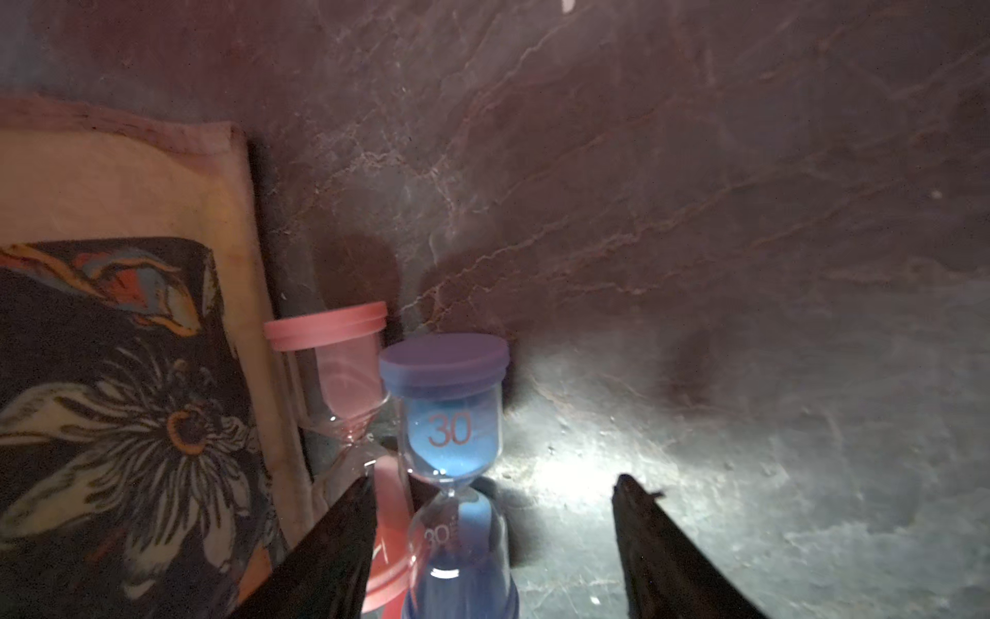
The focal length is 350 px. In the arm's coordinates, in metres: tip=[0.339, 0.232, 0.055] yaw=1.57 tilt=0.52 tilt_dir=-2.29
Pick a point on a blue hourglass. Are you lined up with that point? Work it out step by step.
Blue hourglass: pixel (452, 428)
Going straight down, the gripper lands at: (536, 431)
Error right in the image: about -0.016 m
Error up in the image: about 0.014 m
Image right, in the arm's axes = (cos(yaw), sin(yaw)) = (cos(1.57), sin(1.57)) = (0.001, 1.000)
Image up, in the arm's axes = (-sin(yaw), cos(yaw)) = (-1.000, 0.001)
Move = error right * image right + error up * image up = -0.016 * (0.001, 1.000) + 0.014 * (-1.000, 0.001) = (-0.014, -0.016) m
New position = tip + move = (0.339, 0.232) + (-0.014, -0.016) = (0.325, 0.216) m
Length of the move = sqrt((-0.014)^2 + (-0.016)^2) = 0.021 m
Lined up (within 0.02 m)? 0.021 >= 0.02, so no
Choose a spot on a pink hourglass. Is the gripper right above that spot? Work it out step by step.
Pink hourglass: pixel (348, 369)
Going straight down, the gripper lands at: (536, 431)
Error right in the image: about -0.064 m
Error up in the image: about 0.023 m
Image right, in the arm's axes = (cos(yaw), sin(yaw)) = (cos(1.57), sin(1.57)) = (0.001, 1.000)
Image up, in the arm's axes = (-sin(yaw), cos(yaw)) = (-1.000, 0.001)
Move = error right * image right + error up * image up = -0.064 * (0.001, 1.000) + 0.023 * (-1.000, 0.001) = (-0.023, -0.064) m
New position = tip + move = (0.339, 0.232) + (-0.023, -0.064) = (0.316, 0.168) m
Length of the move = sqrt((-0.023)^2 + (-0.064)^2) = 0.068 m
Lined up (within 0.02 m)? 0.068 >= 0.02, so no
